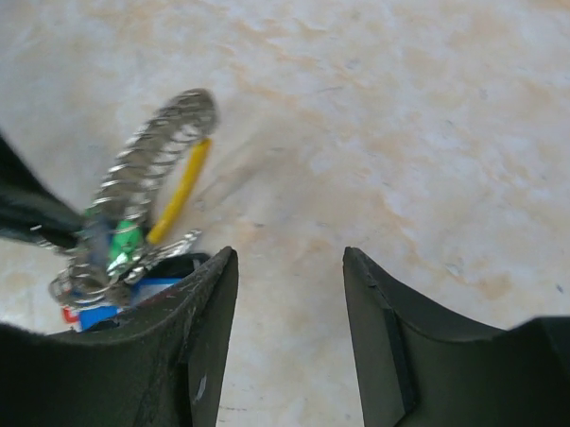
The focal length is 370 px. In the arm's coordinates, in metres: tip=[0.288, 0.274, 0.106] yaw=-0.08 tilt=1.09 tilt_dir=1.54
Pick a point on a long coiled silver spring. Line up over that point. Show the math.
Long coiled silver spring: pixel (127, 195)
Spot straight below the gripper: (308, 264)
Gap right in the image ≈ -0.073 m
Gap up in the image ≈ 0.026 m
Image right, in the arm's axes = (cos(yaw), sin(yaw)) = (cos(-0.08), sin(-0.08)) = (0.997, -0.080)
Image up, in the arm's axes = (-sin(yaw), cos(yaw)) = (0.080, 0.997)
Move = gap right · image right + gap up · image up = -0.073 · (0.997, -0.080) + 0.026 · (0.080, 0.997) = (-0.071, 0.032) m
Target = tip + move = (0.288, 0.274) + (-0.071, 0.032) = (0.217, 0.306) m
Distance to move = √((-0.071)² + 0.032²) = 0.078 m
Already lined up (within 0.02 m)? 0.078 ≥ 0.02, so no
